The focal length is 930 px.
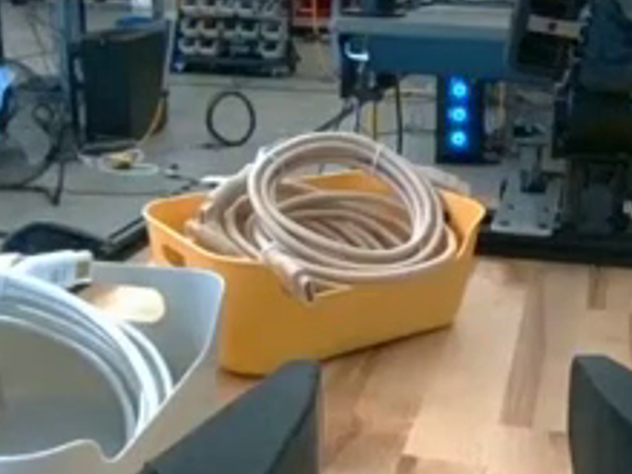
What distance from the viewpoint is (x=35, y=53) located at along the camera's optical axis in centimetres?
378.3

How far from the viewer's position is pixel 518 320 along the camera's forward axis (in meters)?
0.50

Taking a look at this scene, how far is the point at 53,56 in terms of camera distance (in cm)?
372.9

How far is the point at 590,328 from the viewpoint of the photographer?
1.597 feet

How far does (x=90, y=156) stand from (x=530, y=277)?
10.573 feet

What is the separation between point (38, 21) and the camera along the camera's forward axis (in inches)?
148.86

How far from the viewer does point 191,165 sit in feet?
11.15

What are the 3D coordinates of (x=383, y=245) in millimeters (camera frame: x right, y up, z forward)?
(40, -5, 544)

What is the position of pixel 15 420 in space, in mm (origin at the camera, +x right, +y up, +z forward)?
(-135, -83, 426)

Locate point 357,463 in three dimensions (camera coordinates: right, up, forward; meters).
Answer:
(0.018, -0.097, 0.397)

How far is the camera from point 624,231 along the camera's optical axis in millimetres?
612

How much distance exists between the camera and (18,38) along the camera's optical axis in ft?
12.55

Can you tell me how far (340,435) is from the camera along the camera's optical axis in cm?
41.6

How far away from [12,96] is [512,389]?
330.7 centimetres
